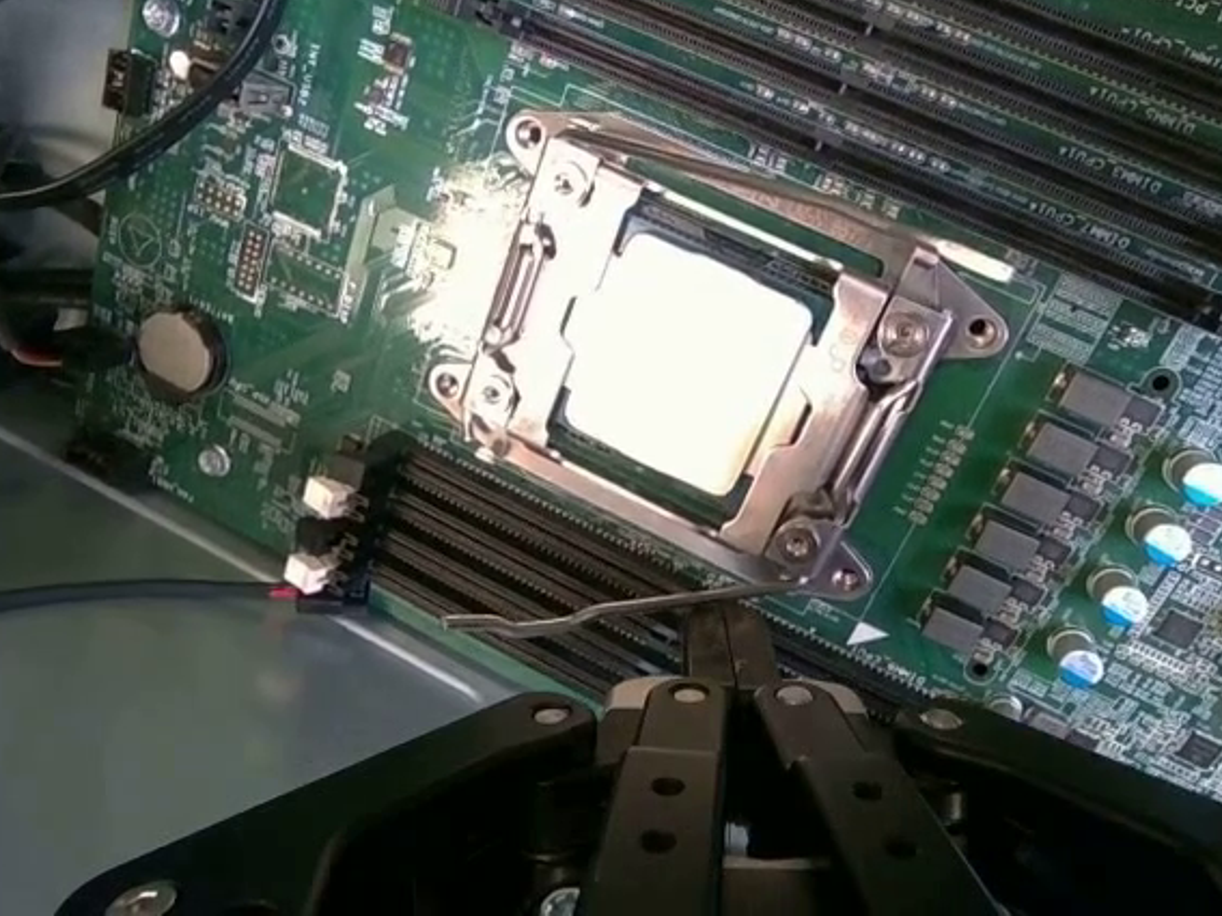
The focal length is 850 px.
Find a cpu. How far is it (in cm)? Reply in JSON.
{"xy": [686, 358], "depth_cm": 16.3}
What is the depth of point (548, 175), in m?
0.163
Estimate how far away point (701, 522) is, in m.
0.175
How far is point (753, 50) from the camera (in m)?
0.151
